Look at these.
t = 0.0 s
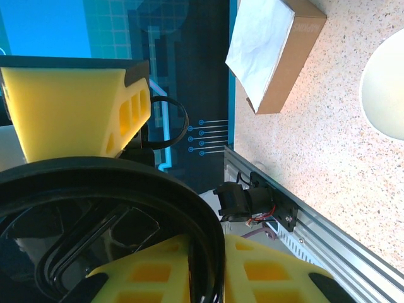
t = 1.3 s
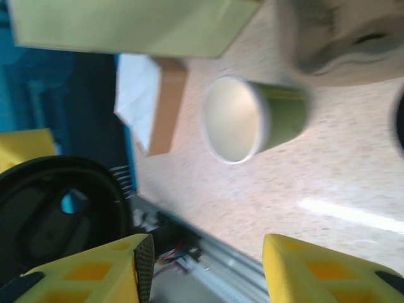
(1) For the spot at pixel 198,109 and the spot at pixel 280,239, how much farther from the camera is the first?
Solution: ~0.390 m.
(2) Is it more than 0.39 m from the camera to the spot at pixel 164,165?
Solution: Yes.
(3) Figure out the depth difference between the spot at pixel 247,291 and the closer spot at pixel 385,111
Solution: ~0.211 m.
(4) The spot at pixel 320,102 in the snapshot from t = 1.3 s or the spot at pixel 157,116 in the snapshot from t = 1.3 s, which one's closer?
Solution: The spot at pixel 320,102 in the snapshot from t = 1.3 s.
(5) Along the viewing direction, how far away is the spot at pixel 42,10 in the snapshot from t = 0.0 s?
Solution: ~0.623 m.
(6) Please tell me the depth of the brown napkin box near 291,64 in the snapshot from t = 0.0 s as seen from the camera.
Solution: ~0.440 m.
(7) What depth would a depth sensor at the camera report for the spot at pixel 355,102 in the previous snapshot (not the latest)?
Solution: ~0.356 m.
